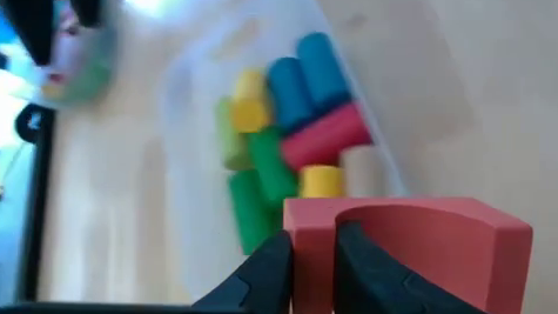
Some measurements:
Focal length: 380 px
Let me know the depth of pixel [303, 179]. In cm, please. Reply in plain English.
Pixel [303, 179] appears at a camera distance of 26.4 centimetres.

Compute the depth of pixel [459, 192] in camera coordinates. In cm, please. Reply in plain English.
The distance from the camera to pixel [459, 192] is 23.7 centimetres.

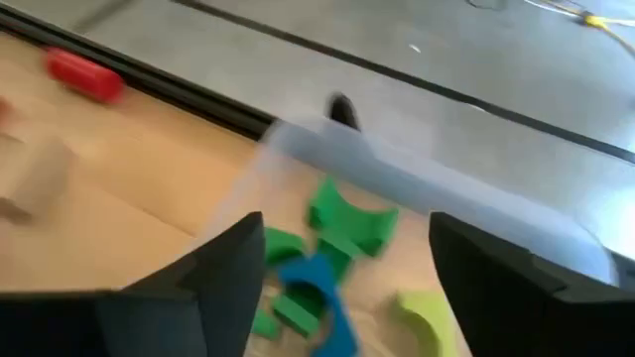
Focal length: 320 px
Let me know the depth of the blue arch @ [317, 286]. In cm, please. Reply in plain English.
The blue arch @ [317, 286] appears at a camera distance of 19.9 centimetres.

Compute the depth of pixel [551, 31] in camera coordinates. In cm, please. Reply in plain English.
The distance from the camera to pixel [551, 31] is 206.3 centimetres.

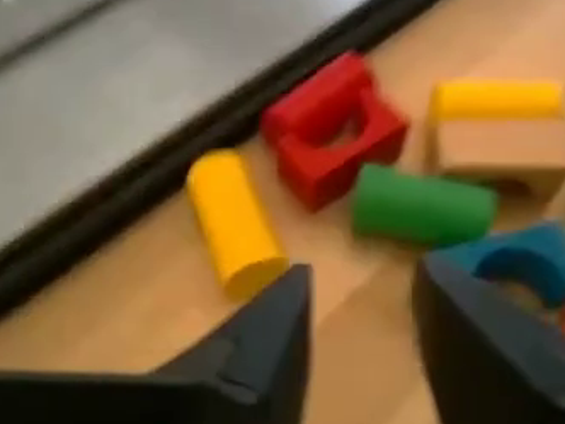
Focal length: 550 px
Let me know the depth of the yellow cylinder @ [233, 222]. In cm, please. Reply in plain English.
The yellow cylinder @ [233, 222] appears at a camera distance of 24.2 centimetres.

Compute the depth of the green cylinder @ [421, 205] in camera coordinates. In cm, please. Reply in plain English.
The distance from the camera to the green cylinder @ [421, 205] is 24.2 centimetres.

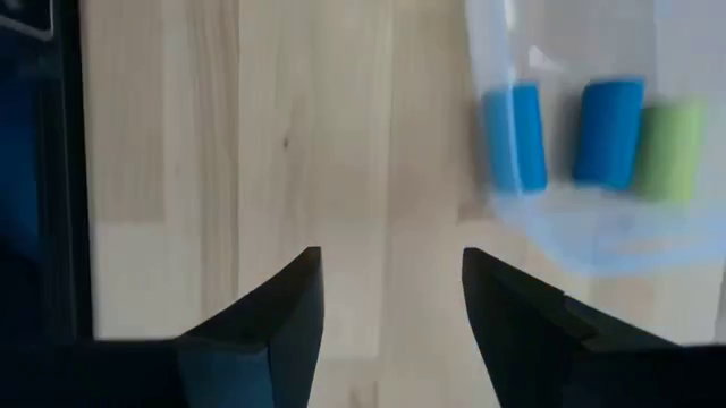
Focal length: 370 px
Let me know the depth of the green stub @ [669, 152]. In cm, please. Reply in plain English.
The green stub @ [669, 152] appears at a camera distance of 21.5 centimetres.

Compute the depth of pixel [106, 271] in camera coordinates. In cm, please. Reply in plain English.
The distance from the camera to pixel [106, 271] is 23.8 centimetres.

